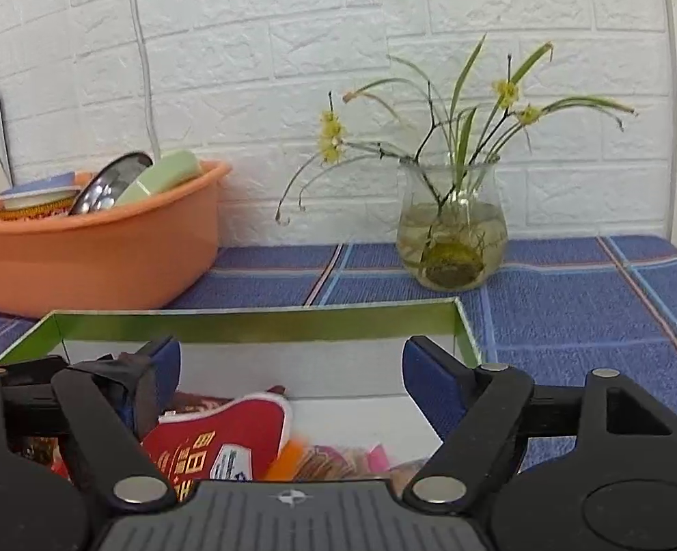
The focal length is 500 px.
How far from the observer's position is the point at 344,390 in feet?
1.073

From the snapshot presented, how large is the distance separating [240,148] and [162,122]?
11.7 cm

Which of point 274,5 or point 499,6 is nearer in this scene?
point 499,6

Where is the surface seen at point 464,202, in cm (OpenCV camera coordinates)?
(11.8, -6.6, 46.1)

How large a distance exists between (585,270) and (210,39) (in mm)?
509

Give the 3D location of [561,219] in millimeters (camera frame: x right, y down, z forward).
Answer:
(269, -61, 569)

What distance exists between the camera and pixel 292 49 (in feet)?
1.818

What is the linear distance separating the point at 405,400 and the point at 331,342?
0.207 ft

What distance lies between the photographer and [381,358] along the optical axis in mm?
317

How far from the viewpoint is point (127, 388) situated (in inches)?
3.77

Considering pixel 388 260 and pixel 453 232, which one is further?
pixel 388 260

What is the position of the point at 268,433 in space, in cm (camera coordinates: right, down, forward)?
(-3.1, 7.2, 22.3)

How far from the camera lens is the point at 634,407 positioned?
0.078 m

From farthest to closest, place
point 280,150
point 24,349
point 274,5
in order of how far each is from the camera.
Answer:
point 280,150 → point 274,5 → point 24,349

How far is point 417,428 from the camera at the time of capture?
29.6 centimetres

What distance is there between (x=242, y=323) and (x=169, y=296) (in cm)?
19.9

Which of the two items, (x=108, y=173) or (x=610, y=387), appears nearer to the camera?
(x=610, y=387)

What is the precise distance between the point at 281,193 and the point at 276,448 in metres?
0.447

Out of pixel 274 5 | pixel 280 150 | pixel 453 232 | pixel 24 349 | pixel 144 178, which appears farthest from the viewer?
pixel 280 150

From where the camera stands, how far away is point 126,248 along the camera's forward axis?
1.371 ft

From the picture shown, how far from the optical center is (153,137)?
24.87 inches

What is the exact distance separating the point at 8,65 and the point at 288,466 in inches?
29.97

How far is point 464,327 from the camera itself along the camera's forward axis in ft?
0.878
